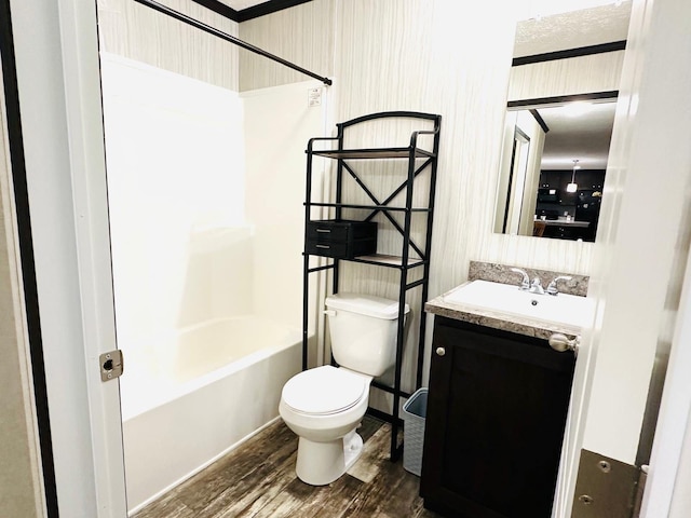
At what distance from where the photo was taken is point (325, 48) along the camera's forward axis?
223cm

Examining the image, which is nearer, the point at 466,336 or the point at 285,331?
the point at 466,336

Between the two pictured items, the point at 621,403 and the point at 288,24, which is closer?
the point at 621,403

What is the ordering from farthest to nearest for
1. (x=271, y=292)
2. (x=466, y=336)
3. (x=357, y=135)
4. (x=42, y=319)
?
(x=271, y=292) → (x=357, y=135) → (x=466, y=336) → (x=42, y=319)

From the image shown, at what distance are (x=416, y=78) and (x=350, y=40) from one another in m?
0.48

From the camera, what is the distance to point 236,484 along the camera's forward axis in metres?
1.76

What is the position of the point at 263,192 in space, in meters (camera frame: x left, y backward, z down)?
(0.55, -2.61, -0.45)

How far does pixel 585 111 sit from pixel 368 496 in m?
1.92

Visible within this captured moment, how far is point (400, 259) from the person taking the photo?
2.05 m

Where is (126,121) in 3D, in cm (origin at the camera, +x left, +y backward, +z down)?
(118, -208, -74)

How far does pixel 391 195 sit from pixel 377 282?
19.9 inches

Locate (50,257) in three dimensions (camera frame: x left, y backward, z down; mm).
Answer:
(458, -598, -3)

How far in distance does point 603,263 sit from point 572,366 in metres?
0.88

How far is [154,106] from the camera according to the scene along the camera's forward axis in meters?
2.18

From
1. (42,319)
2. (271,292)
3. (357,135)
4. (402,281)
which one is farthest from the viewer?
(271,292)

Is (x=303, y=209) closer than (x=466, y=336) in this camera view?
No

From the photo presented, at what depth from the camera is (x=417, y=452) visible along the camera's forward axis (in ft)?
6.04

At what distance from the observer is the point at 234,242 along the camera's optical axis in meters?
2.69

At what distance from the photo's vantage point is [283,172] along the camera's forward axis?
2.49 meters

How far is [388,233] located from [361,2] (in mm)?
1252

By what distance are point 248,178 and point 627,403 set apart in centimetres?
260

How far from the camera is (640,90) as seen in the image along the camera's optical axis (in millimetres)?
346

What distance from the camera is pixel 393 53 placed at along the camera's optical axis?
6.62ft
